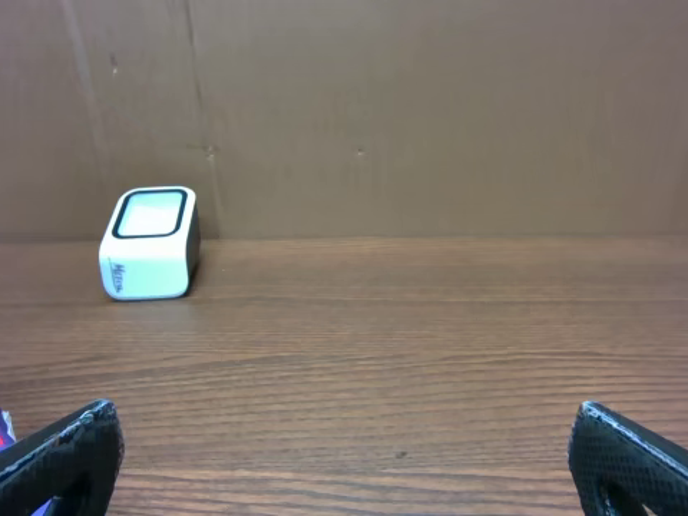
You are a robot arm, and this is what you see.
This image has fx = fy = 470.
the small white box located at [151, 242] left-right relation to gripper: left
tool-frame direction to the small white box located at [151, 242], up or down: down
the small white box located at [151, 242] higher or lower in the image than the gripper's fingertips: higher
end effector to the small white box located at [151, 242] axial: 37.3 centimeters
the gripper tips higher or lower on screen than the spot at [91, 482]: higher
